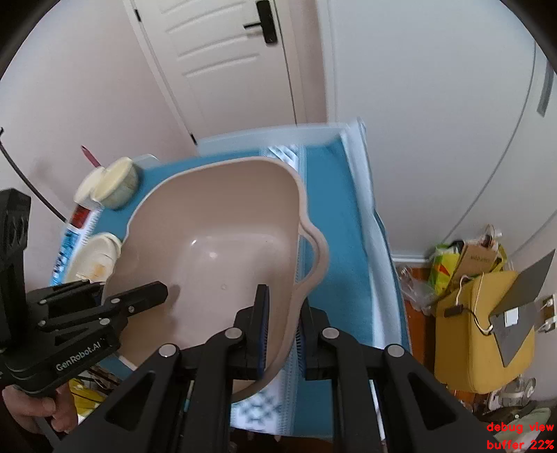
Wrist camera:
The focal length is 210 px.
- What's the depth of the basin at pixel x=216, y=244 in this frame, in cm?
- approximately 19cm
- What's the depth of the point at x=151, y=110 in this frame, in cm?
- approximately 98cm
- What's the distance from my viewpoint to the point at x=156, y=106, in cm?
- approximately 100cm
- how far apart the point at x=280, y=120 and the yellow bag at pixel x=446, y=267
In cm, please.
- approximately 123cm
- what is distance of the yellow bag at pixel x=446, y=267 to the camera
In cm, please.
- approximately 68cm
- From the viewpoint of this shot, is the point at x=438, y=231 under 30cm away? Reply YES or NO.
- NO
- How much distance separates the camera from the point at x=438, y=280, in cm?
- approximately 70cm
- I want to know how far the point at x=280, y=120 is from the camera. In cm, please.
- approximately 122cm
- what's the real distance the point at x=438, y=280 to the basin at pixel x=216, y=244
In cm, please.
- approximately 91cm
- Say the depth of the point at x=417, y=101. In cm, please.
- approximately 31cm
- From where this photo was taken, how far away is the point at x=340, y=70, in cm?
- approximately 31cm
